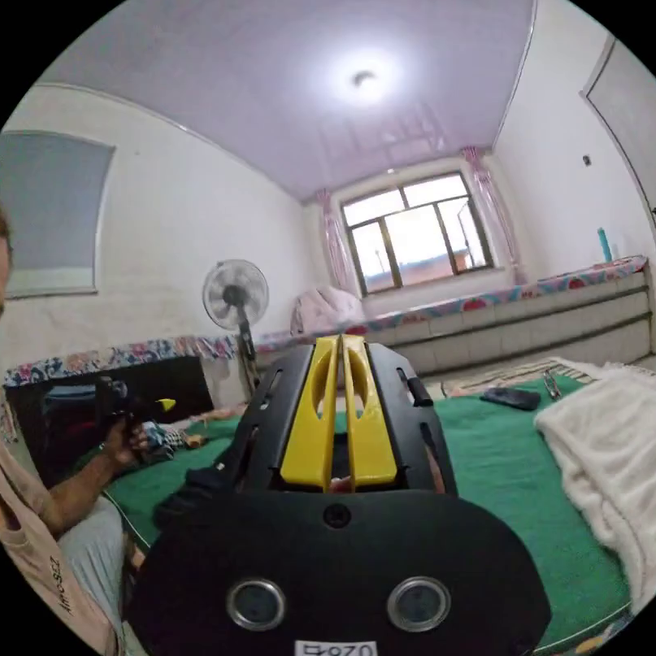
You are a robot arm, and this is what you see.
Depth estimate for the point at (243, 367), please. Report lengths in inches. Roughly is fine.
95 inches
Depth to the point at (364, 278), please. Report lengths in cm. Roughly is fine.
427 centimeters
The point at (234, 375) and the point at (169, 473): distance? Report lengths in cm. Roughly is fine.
162 centimeters
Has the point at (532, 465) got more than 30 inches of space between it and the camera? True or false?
false
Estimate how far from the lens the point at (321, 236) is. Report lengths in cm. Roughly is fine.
431 centimeters
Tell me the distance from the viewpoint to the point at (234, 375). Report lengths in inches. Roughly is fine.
89 inches
